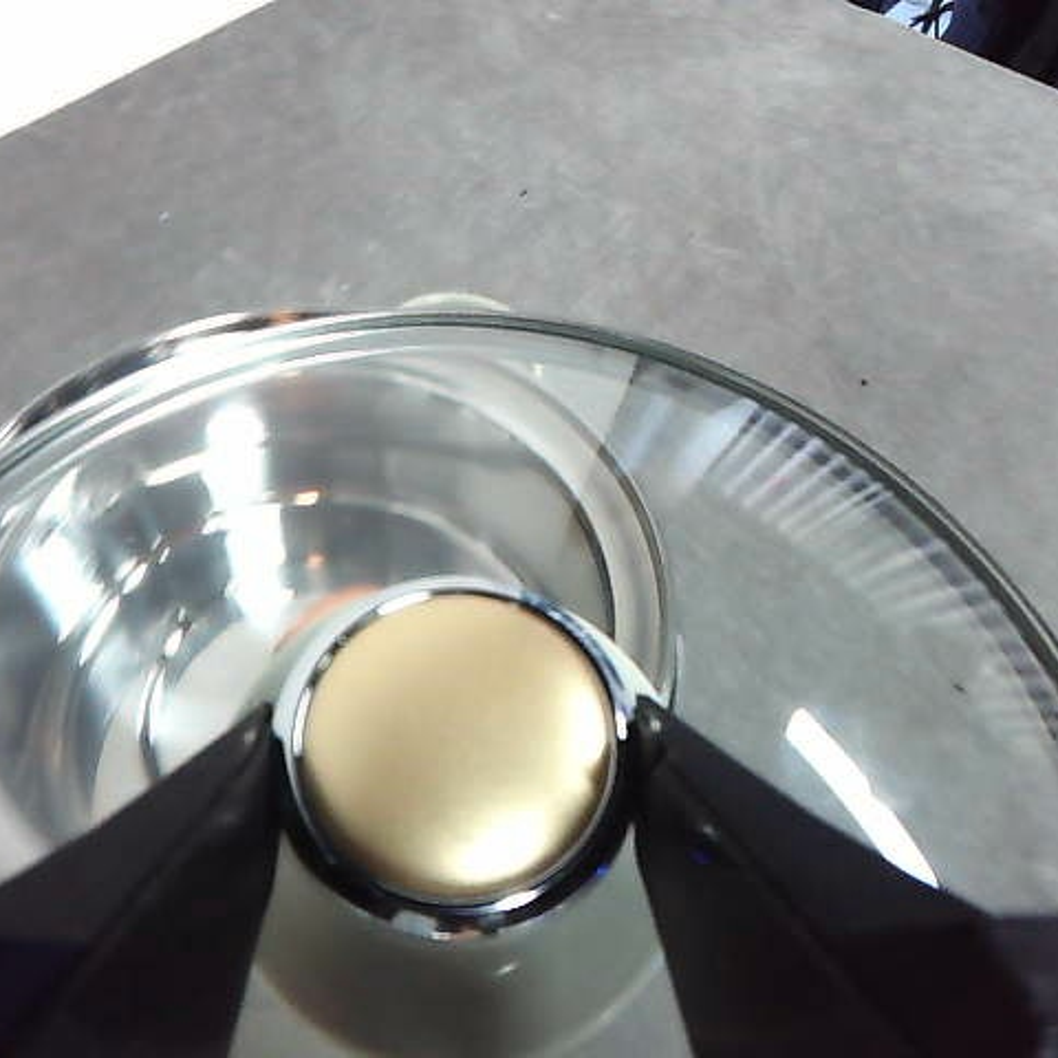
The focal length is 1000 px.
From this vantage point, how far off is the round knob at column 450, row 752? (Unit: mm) ~111 mm.
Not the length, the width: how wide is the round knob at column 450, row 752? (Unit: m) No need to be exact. ~0.04 m.
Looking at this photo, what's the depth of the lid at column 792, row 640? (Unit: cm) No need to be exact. ~47 cm.
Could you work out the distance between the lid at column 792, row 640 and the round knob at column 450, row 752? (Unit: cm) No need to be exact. ~39 cm.
